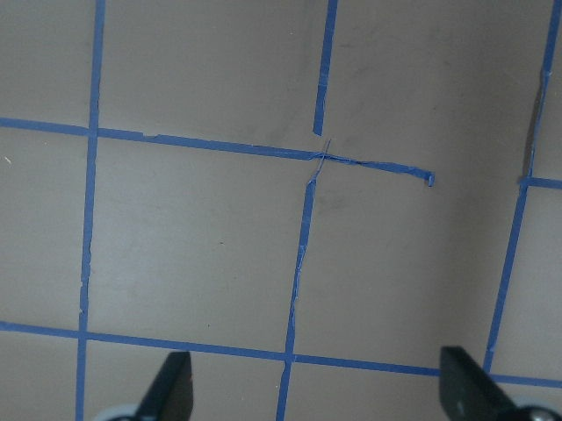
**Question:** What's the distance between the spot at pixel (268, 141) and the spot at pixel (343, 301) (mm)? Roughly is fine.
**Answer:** 206 mm

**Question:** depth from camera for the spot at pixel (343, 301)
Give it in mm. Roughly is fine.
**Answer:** 479 mm

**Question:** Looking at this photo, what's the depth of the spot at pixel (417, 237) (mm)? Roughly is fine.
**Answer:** 467 mm

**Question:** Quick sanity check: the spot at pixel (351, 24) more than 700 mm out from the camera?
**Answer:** no

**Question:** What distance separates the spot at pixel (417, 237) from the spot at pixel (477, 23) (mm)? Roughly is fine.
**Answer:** 239 mm

